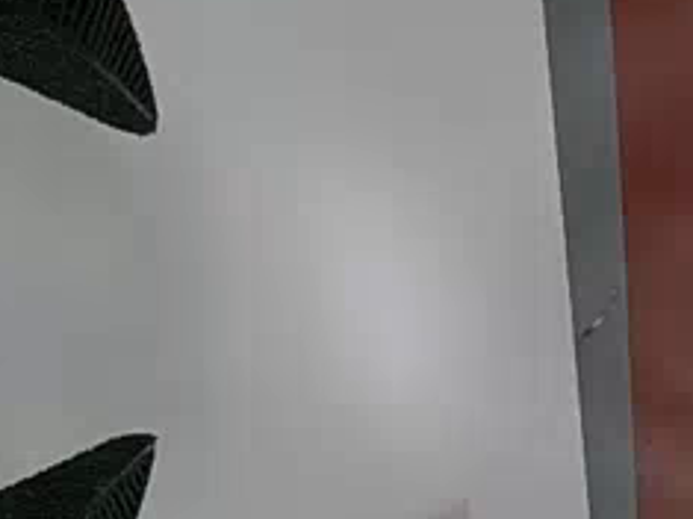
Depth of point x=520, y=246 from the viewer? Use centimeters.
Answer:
approximately 47.4 centimeters
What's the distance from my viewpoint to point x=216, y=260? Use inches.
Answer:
approximately 12.8 inches
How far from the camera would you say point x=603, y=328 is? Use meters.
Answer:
approximately 2.259 meters
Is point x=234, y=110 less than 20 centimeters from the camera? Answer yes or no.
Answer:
no
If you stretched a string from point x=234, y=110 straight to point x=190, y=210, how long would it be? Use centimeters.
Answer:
approximately 5.3 centimeters
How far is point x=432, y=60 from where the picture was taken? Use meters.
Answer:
approximately 0.389 meters
